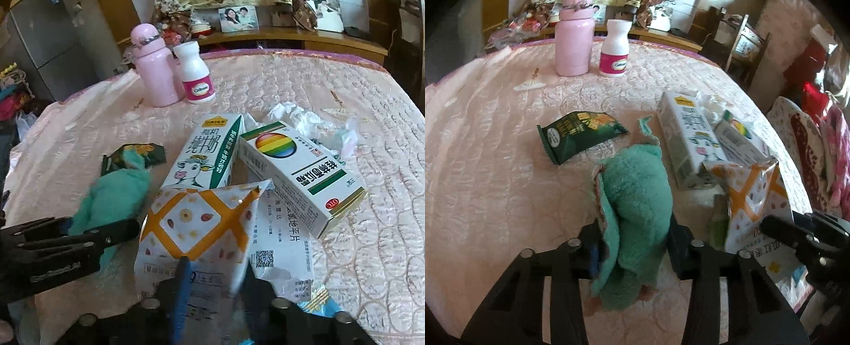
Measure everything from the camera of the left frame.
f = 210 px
How distant is the orange-patterned bag near (198, 234) from the spot at (197, 291)?
(A) 1.2in
(B) 0.8in
(C) 1.8in
Answer: (A) 1.2in
Of the two, the spot at (72, 164) and the spot at (197, 291), which one is farther back?
(A) the spot at (72, 164)
(B) the spot at (197, 291)
Answer: (A) the spot at (72, 164)
Compare the orange-patterned bag near (198, 234) with the spot at (226, 33): which one is closer to the camera?
(A) the spot at (226, 33)
(B) the orange-patterned bag near (198, 234)
Answer: (B) the orange-patterned bag near (198, 234)
For this image, determine the depth of the spot at (169, 137).
(A) 24.2in
(B) 5.6in
(C) 11.7in
Answer: (C) 11.7in
What's the as-the-crow-flies distance from the spot at (72, 164) to the spot at (74, 143)?
(A) 1.7in
(B) 2.6in
(C) 3.8in
(D) 5.7in
Answer: (C) 3.8in
Would you say the spot at (140, 318) lies more than 4in from where the camera is?
(A) Yes
(B) No
Answer: (B) No
Does the spot at (74, 143) or the spot at (250, 303) sit farther from the camera?
(A) the spot at (74, 143)
(B) the spot at (250, 303)
Answer: (A) the spot at (74, 143)
